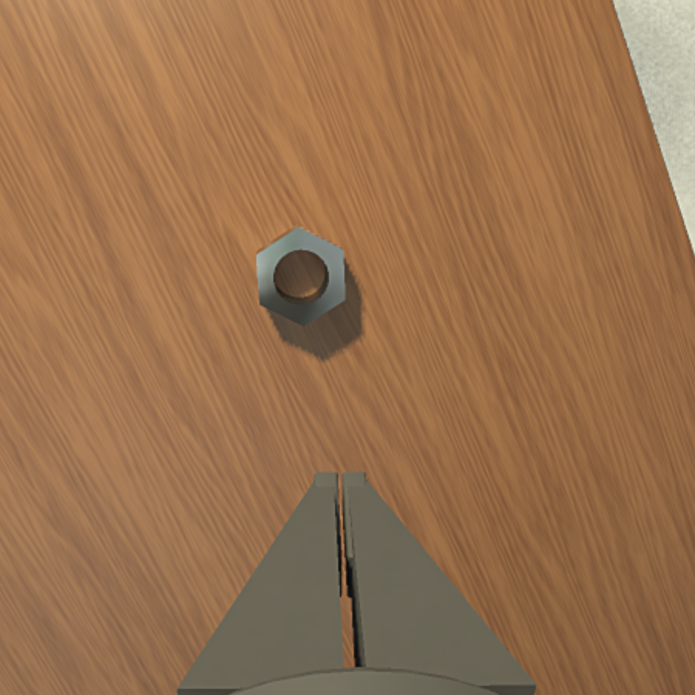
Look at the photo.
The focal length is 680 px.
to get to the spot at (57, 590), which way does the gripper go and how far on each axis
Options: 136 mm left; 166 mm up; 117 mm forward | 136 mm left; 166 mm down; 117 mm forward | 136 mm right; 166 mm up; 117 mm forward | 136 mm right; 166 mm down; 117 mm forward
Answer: 136 mm left; 166 mm down; 117 mm forward
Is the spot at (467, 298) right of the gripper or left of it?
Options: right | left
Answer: right
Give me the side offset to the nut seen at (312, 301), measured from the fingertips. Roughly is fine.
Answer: 7 mm left
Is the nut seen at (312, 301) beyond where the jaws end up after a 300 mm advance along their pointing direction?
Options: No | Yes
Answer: No
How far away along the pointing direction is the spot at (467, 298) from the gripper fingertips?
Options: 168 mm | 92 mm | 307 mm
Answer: 168 mm
